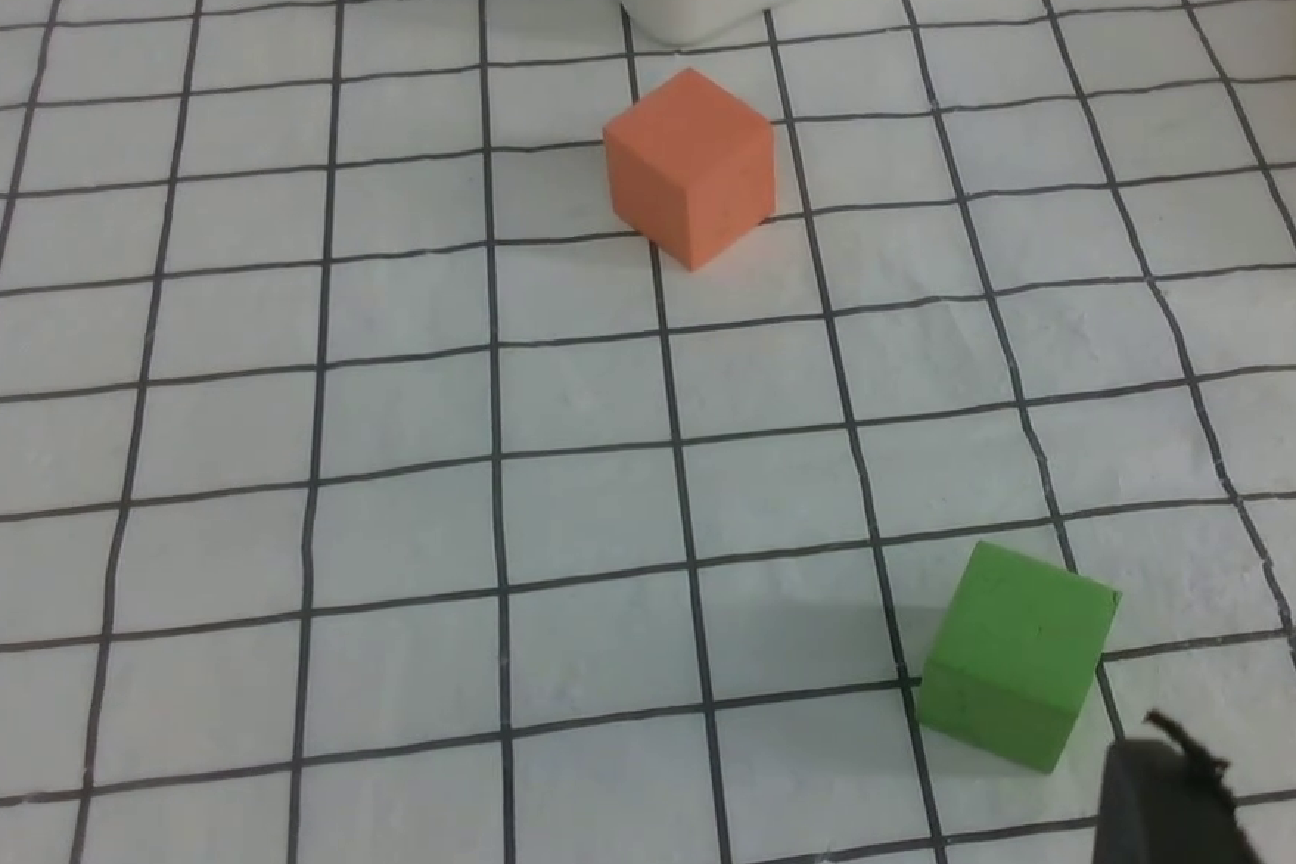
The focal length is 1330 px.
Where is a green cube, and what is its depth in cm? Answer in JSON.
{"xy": [1015, 656], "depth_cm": 28.9}
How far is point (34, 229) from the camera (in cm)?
39.9
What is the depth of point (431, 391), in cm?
36.9
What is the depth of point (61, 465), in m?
0.354
